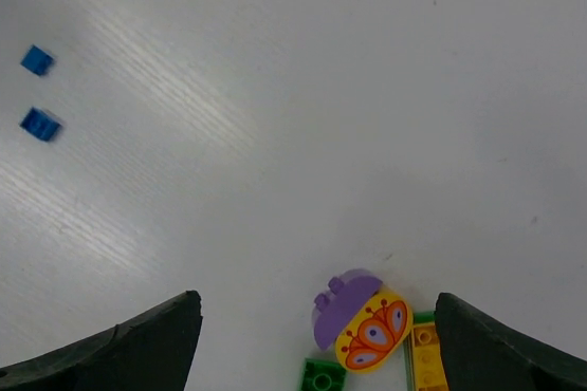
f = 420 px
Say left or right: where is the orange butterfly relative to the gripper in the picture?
Right
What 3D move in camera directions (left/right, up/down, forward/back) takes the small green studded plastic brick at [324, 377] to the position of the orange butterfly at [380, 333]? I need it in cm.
3.9 cm to the right; 3.6 cm up; 1.5 cm back
